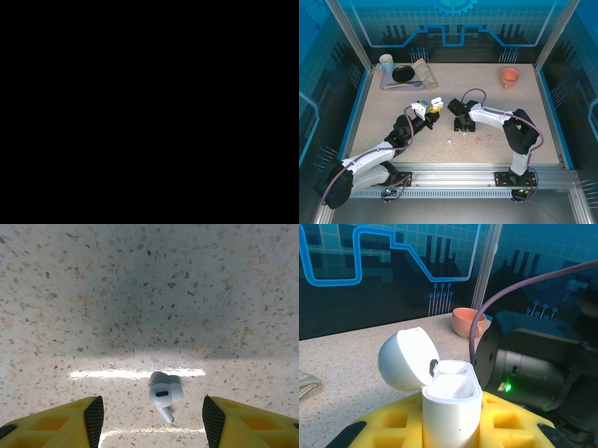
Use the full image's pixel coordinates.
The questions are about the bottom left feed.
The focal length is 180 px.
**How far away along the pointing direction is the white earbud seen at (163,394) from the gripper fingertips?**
2.0 centimeters

